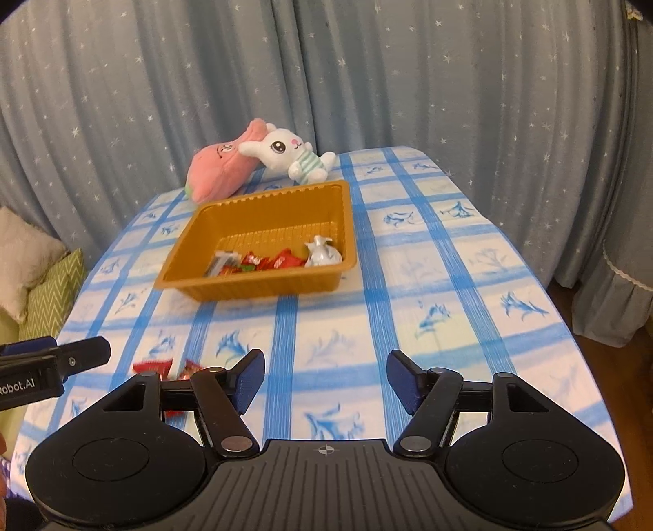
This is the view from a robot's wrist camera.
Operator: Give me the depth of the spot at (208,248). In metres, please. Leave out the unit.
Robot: 0.491
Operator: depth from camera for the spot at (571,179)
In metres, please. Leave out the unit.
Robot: 0.785
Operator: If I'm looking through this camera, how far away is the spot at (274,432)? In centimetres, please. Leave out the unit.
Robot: 26.4
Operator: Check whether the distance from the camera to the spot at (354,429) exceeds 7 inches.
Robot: yes
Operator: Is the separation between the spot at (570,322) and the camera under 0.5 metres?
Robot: no
